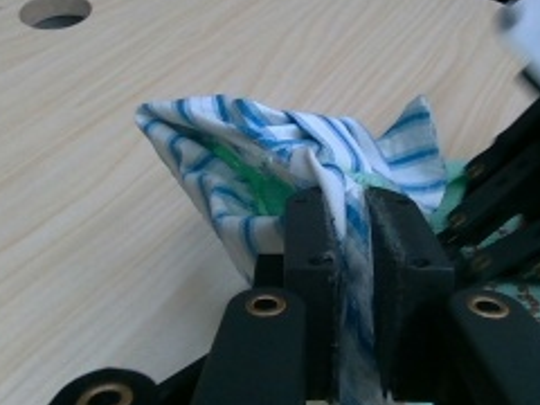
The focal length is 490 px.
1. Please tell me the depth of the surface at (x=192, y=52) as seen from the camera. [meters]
about 0.342 m
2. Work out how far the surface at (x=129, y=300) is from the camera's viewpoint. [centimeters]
about 22.4 cm
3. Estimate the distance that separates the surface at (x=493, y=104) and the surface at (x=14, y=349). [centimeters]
about 30.8 cm
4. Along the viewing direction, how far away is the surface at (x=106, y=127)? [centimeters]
about 29.2 cm
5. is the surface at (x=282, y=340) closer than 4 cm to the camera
nope
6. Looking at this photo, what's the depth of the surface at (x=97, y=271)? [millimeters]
about 233 mm
